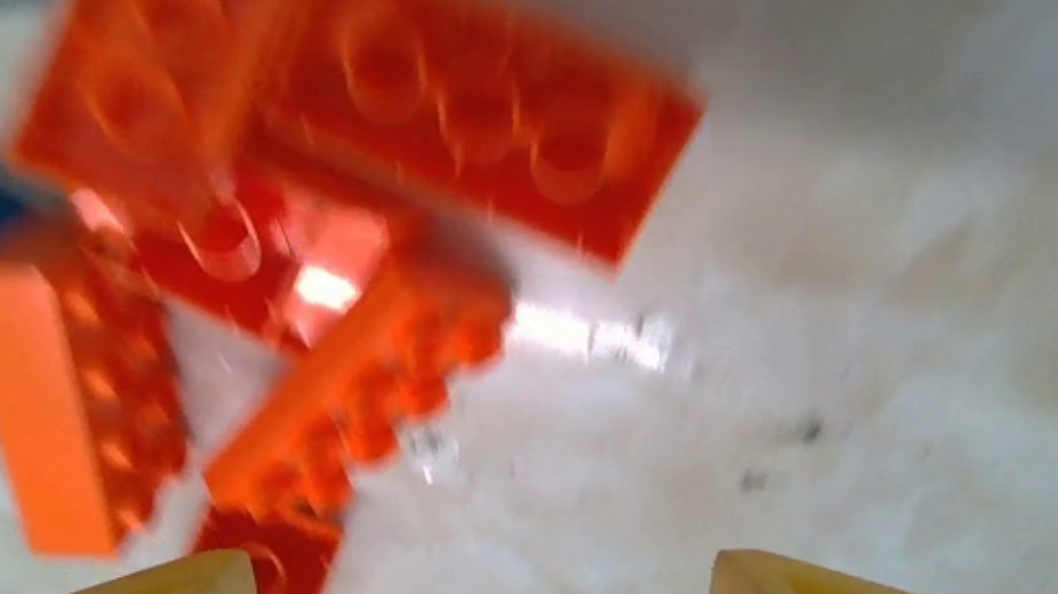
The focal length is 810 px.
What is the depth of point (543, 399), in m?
0.173
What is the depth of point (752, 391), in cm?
16.7
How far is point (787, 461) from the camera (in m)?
0.174
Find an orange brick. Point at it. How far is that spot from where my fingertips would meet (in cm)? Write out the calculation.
Where the fingertips would meet: pixel (484, 589), depth ~ 9.3 cm
Orange brick: pixel (70, 352), depth ~ 14.2 cm
Ahead = object depth - fingertip depth = 14.2 - 9.3 = 4.9 cm
Right of the fingertips ~ -7.3 cm
Down from the fingertips ~ -2.3 cm
Distance = sqrt(ahead**2 + right**2 + down**2) = sqrt(4.9**2 + (-7.3)**2 + (-2.3)**2) = 9.1 cm
